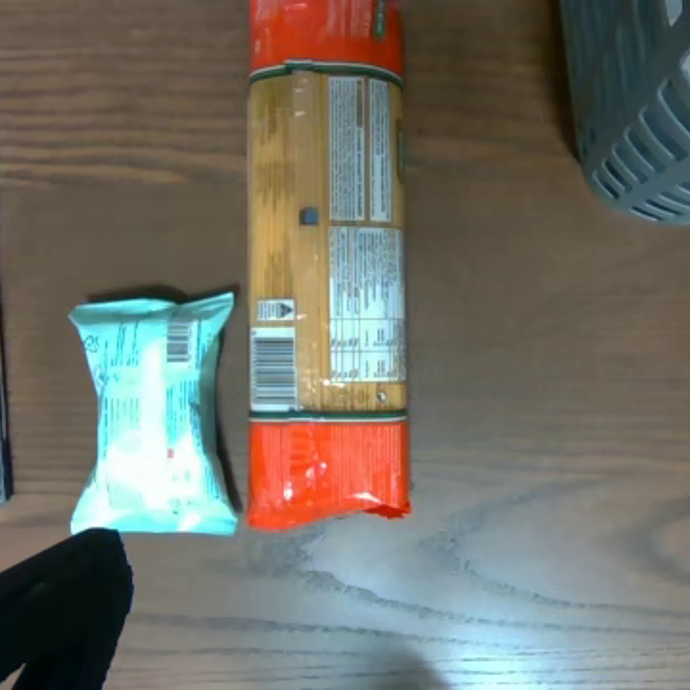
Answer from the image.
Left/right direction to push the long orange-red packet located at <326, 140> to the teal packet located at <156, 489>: left.
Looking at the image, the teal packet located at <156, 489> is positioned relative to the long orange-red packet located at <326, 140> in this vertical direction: down.
